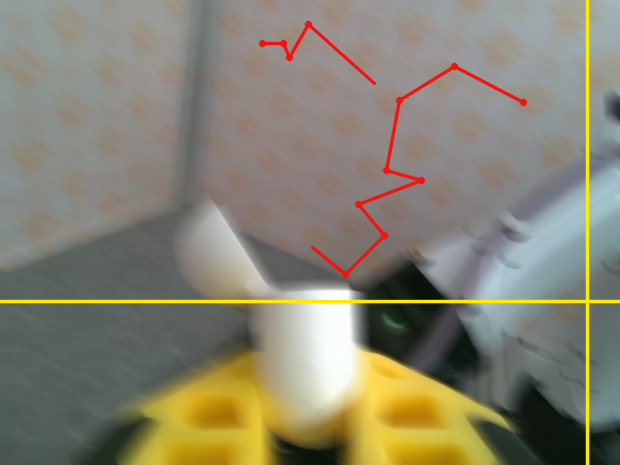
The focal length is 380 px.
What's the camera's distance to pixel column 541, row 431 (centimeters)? Looks like 39.2 centimetres.
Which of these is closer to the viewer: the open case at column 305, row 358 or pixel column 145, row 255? The nearer one is the open case at column 305, row 358.
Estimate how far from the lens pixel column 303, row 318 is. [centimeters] Around 6.9 centimetres.
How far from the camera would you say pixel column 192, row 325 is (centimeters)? Around 56.0 centimetres.
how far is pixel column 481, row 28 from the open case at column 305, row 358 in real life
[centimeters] Estimated: 68.8 centimetres.
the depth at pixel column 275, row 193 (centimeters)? About 84.5 centimetres from the camera.
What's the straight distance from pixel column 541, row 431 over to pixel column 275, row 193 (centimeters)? Approximately 62.2 centimetres.
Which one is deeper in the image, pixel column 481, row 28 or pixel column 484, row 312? Probably pixel column 481, row 28.
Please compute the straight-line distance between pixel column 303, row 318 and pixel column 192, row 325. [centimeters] approx 53.2 centimetres
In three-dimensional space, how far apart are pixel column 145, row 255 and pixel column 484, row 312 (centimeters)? Around 60.5 centimetres.
